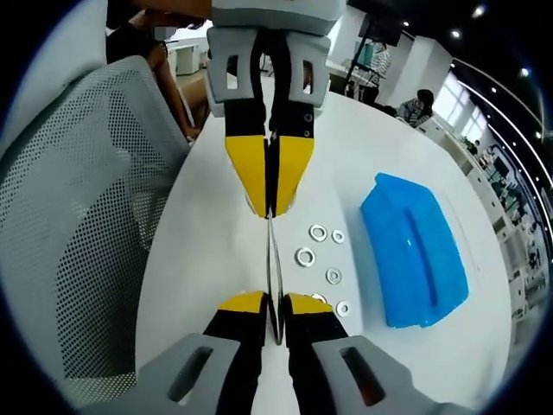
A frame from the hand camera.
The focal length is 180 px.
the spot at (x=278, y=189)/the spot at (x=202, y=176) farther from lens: the spot at (x=202, y=176)
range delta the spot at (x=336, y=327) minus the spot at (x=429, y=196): -13 centimeters
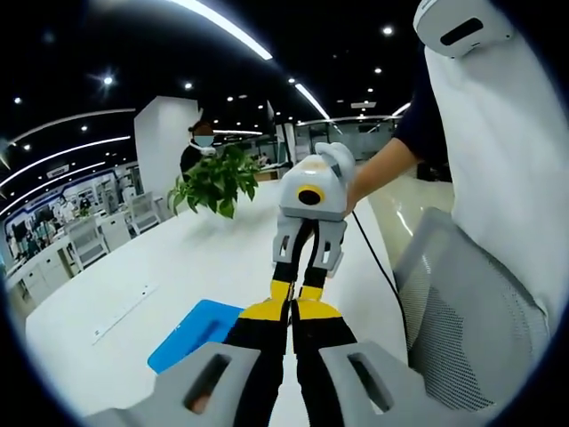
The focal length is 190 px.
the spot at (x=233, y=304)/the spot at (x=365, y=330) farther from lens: the spot at (x=233, y=304)
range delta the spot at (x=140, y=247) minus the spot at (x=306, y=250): 15 centimeters
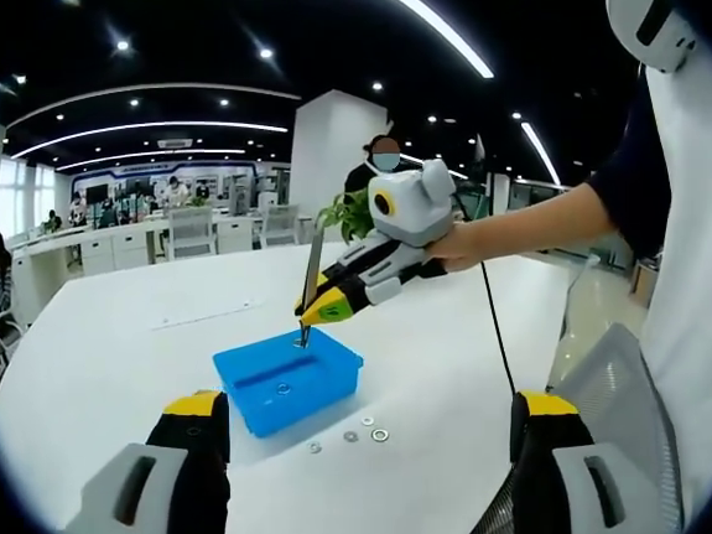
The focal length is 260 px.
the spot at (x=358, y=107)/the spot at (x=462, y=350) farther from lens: the spot at (x=358, y=107)
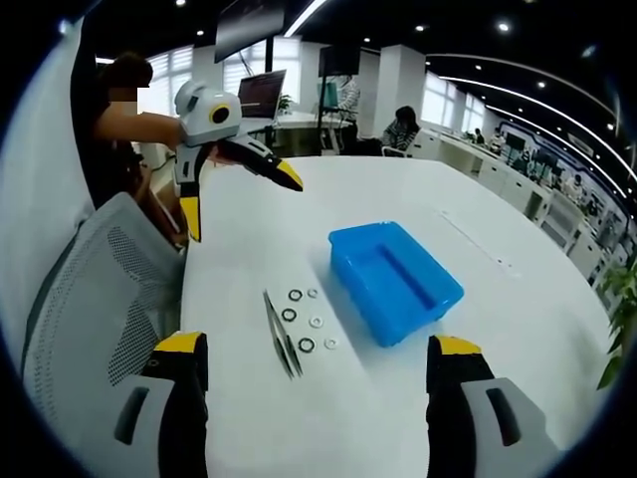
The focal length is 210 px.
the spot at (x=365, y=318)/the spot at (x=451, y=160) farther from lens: the spot at (x=451, y=160)
